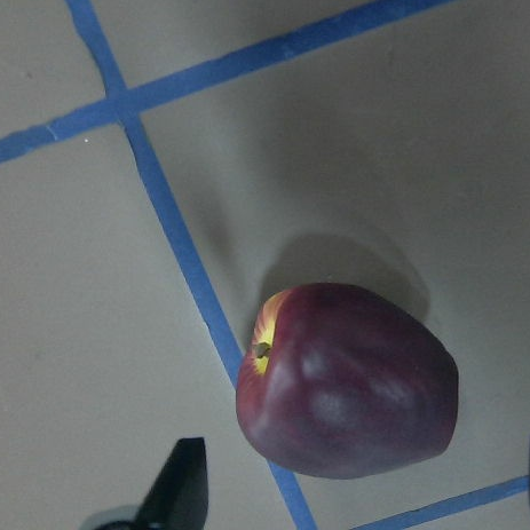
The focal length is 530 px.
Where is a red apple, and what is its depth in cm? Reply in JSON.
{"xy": [347, 389], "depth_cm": 18.1}
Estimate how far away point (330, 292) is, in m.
0.199
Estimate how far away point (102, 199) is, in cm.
21.9
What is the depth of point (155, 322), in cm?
23.4
